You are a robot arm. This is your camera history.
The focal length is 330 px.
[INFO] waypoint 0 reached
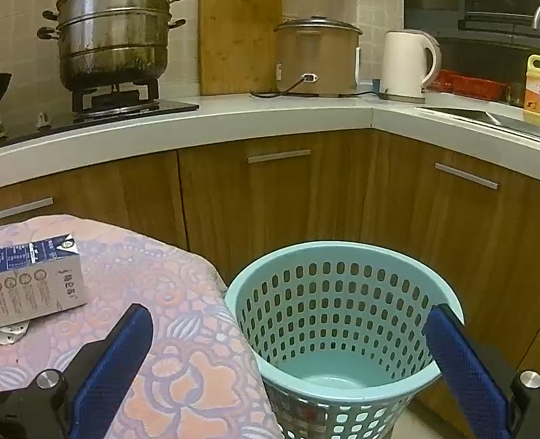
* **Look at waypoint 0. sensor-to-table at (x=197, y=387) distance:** 19.8cm
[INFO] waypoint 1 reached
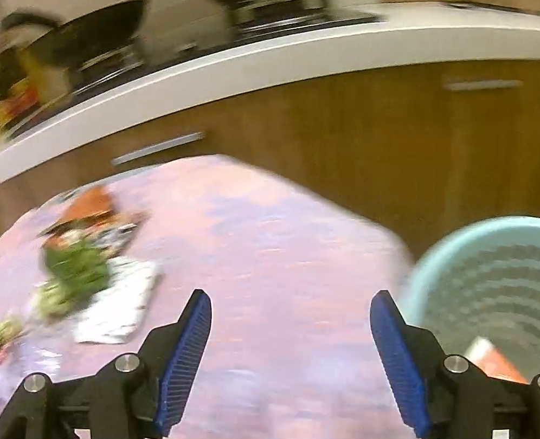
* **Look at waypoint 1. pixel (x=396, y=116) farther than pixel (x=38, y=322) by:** 18.6cm
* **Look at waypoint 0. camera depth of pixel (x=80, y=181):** 47.5cm
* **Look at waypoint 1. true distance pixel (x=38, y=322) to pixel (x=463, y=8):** 87.1cm
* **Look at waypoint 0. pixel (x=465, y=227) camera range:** 56.8cm
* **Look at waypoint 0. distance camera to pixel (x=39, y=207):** 44.2cm
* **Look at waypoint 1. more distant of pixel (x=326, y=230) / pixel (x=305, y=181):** Pixel (x=305, y=181)
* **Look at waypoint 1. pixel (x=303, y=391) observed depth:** 16.7cm
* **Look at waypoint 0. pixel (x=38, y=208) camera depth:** 44.7cm
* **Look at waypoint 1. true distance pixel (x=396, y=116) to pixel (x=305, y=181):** 16.9cm
